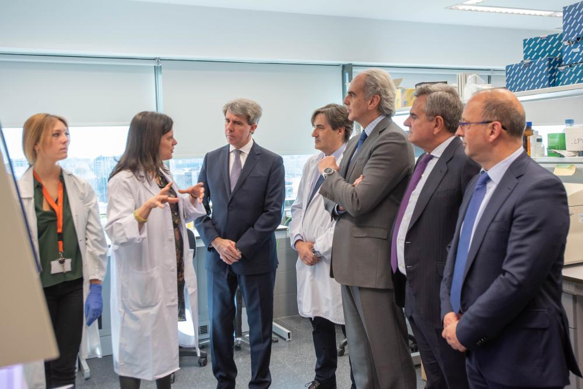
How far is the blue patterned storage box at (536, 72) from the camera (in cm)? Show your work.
Edge pixels: (505, 78), (558, 71)
Physical size ≈ 30.7 cm
Size in pixels = √((558 − 505)² + (78 − 71)²) = 53 px
Focal length ≈ 510 px
Depth = focal length × physical size ÷ size in pixels = 510 × 30.7 ÷ 53 = 295.4 cm
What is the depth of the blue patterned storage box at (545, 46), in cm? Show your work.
Edge pixels: (523, 49), (562, 44)
Physical size ≈ 23.3 cm
Size in pixels = √((562 − 523)² + (49 − 44)²) = 39 px
Depth = focal length × physical size ÷ size in pixels = 510 × 23.3 ÷ 39 = 304.7 cm
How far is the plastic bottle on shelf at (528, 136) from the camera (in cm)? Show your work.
Edge pixels: (530, 121), (527, 154)
Physical size ≈ 19.0 cm
Size in pixels = √((530 − 527)² + (154 − 121)²) = 33 px
Depth = focal length × physical size ÷ size in pixels = 510 × 19.0 ÷ 33 = 293.6 cm
